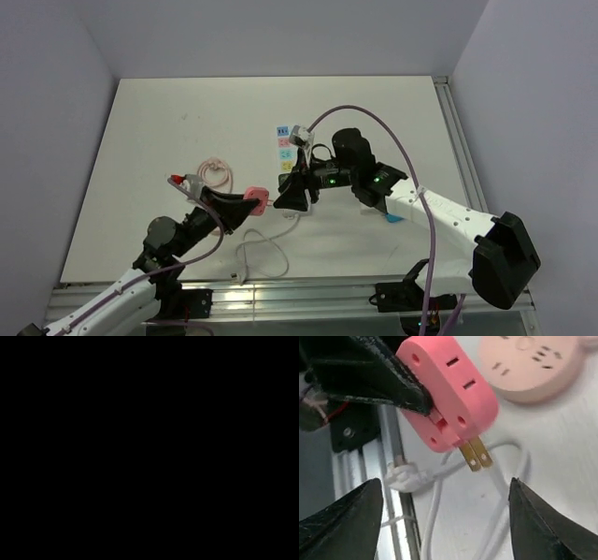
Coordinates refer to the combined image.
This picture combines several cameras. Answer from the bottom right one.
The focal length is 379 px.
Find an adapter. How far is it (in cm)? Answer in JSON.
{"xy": [448, 400], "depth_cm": 17.5}
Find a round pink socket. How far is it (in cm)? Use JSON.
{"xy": [532, 347], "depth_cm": 35.0}
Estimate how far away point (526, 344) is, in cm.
35.5
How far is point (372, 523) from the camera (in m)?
0.131
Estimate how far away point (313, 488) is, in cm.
47.3
